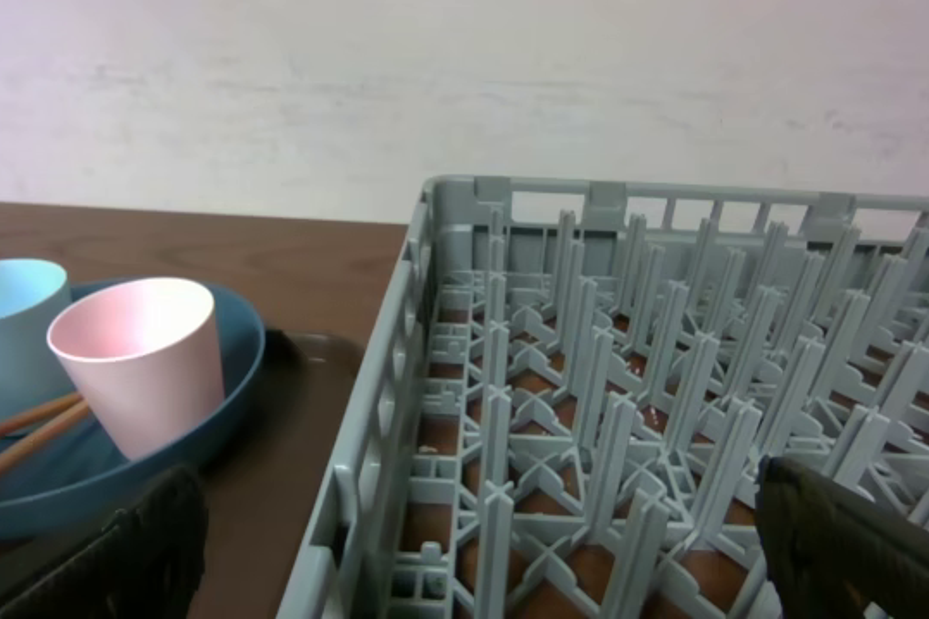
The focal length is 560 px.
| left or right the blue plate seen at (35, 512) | left |
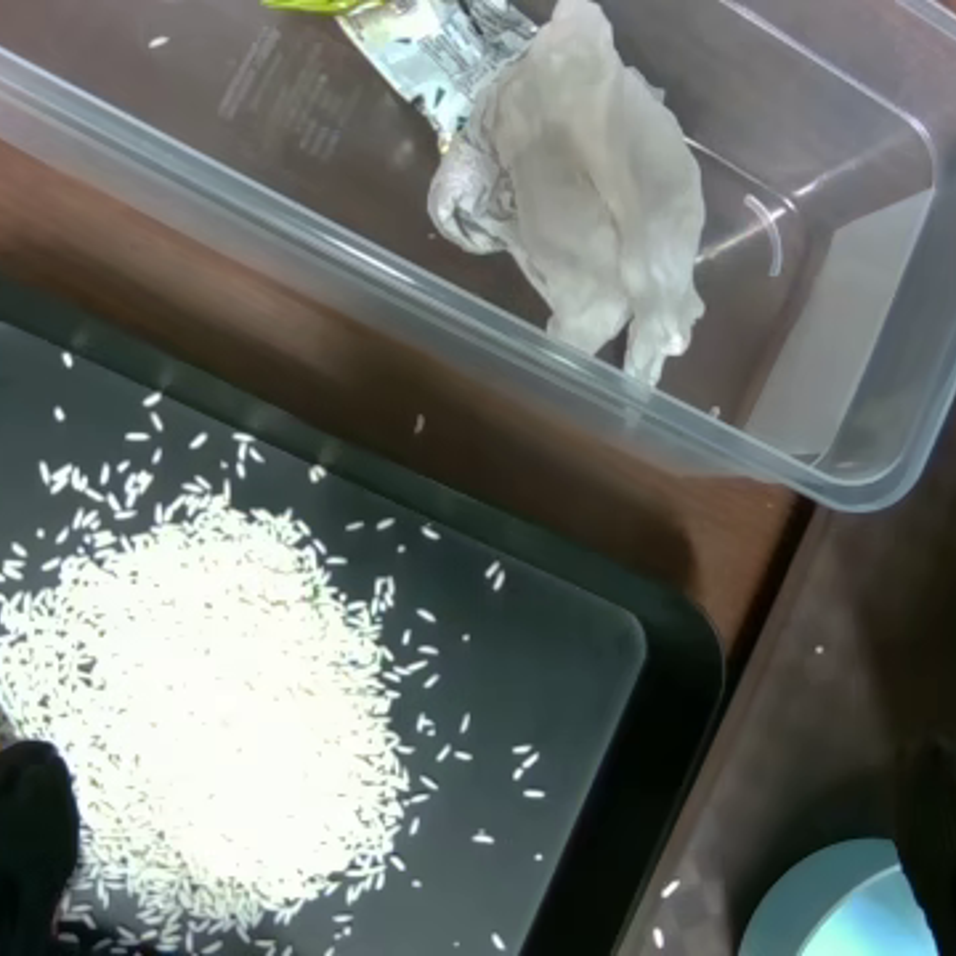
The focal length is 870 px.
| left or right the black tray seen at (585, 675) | right |
